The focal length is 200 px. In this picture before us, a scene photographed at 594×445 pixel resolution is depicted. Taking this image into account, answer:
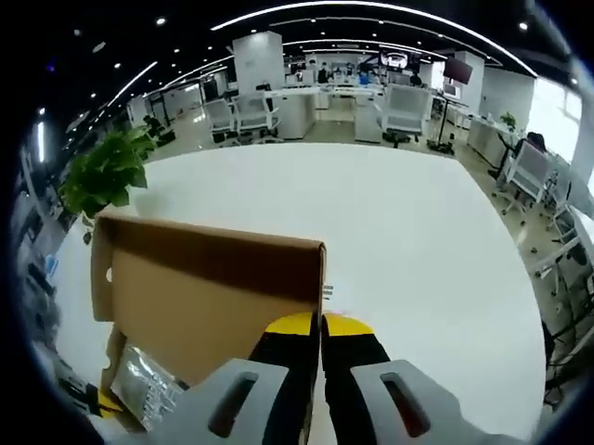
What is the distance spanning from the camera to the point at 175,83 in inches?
136.98

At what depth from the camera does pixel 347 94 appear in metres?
2.242

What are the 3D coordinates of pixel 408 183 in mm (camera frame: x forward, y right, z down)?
(490, 271, -120)

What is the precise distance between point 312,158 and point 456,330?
59.5cm

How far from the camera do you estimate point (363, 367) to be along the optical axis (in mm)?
57

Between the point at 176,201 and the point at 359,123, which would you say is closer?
the point at 176,201

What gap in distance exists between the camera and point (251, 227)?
40.0cm

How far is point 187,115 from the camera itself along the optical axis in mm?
4296

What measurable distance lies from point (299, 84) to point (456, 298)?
545.6 centimetres

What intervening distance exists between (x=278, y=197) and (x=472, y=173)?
119.42 inches

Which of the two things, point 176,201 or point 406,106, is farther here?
point 406,106

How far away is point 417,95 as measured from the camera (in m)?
1.428

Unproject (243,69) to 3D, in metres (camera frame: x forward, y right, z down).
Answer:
(3.516, -1.707, -3.949)

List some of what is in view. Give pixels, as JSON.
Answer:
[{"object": "lid", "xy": [210, 286]}]

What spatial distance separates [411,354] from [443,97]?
11.038 ft

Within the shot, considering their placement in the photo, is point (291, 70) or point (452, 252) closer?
point (452, 252)

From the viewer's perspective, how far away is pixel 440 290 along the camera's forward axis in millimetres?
266

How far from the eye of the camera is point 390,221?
390 mm
